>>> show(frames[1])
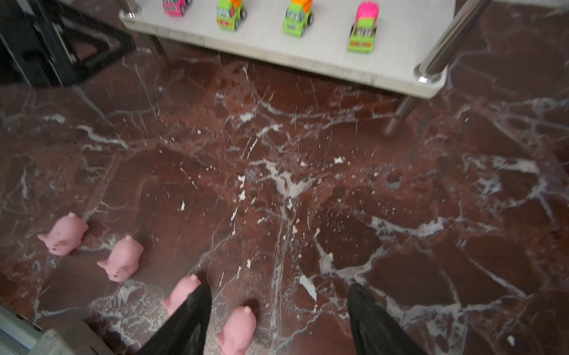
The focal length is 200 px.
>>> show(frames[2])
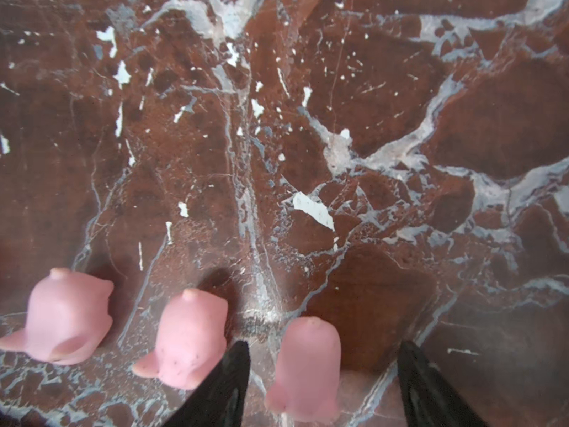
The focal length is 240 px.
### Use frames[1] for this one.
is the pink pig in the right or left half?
Left

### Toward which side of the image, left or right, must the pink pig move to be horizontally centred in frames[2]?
Right

